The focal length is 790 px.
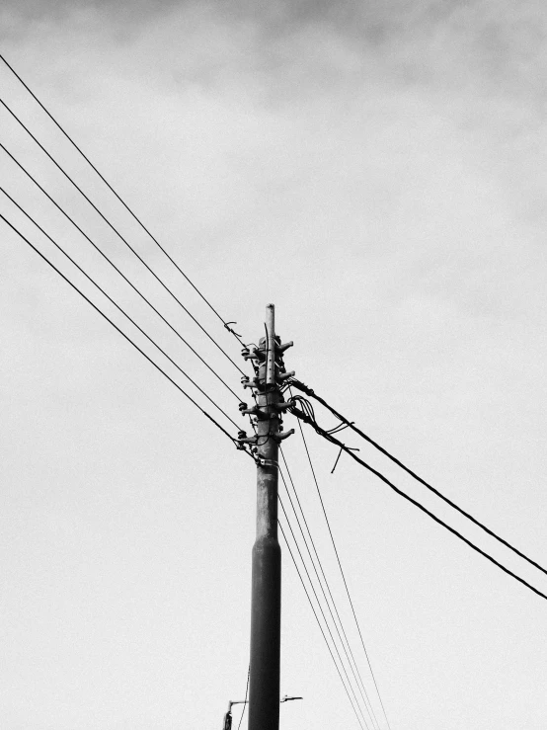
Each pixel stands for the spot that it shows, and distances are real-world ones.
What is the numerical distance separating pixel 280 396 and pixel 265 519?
1.75 meters

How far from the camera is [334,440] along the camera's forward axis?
445 inches

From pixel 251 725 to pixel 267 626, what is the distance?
100 centimetres

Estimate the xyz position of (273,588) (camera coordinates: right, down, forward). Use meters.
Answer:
(-0.01, 2.49, 8.84)

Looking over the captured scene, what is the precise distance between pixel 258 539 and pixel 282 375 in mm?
2246

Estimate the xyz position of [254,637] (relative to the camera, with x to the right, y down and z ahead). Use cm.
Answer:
(-21, 298, 867)

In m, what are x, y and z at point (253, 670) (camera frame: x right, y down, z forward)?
(-0.22, 3.29, 8.55)

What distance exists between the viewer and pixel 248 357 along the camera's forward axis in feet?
34.4

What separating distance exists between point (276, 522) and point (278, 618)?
1.08 meters

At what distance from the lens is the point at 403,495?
11.1 meters

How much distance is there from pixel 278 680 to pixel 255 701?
0.36 metres

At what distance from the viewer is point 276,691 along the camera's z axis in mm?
8539

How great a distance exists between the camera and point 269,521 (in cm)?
919

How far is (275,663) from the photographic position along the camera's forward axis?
28.2 ft

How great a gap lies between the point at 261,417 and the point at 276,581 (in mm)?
2096

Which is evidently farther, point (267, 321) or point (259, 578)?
point (267, 321)

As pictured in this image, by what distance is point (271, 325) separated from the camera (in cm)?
1058

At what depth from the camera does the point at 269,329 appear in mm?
10555

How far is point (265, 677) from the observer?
8484 mm
